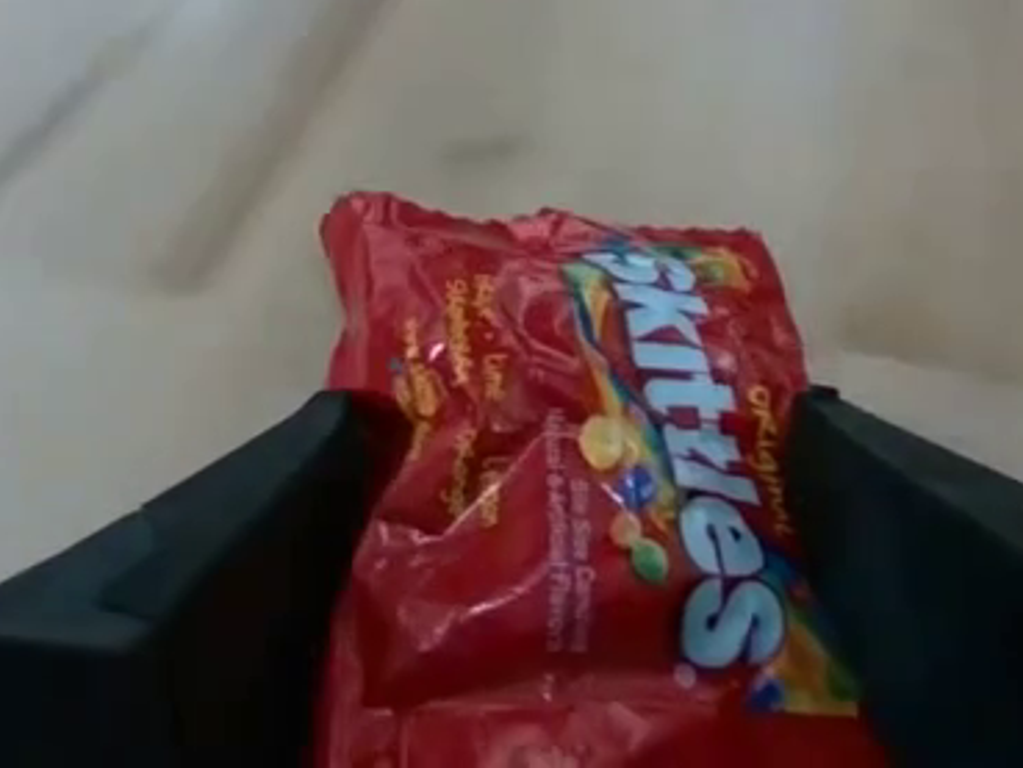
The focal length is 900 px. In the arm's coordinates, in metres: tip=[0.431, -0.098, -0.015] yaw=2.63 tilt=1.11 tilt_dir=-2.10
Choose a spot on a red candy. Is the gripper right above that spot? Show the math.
Red candy: at (580, 627)
Where the gripper would land: (576, 435)
Offset right in the picture ≈ -0.002 m
Offset up in the picture ≈ -0.027 m
Picture right, in the arm's axes = (cos(yaw), sin(yaw)) = (cos(2.63), sin(2.63)) = (-0.872, 0.490)
Picture up, in the arm's axes = (-sin(yaw), cos(yaw)) = (-0.490, -0.872)
Move = offset right · picture right + offset up · picture up = -0.002 · (-0.872, 0.490) + (-0.027) · (-0.490, -0.872) = (0.015, 0.023) m
New position = tip + move = (0.431, -0.098) + (0.015, 0.023) = (0.446, -0.075) m
Distance to move = √(0.015² + 0.023²) = 0.027 m
Lined up (within 0.02 m)? 0.027 ≥ 0.02, so no
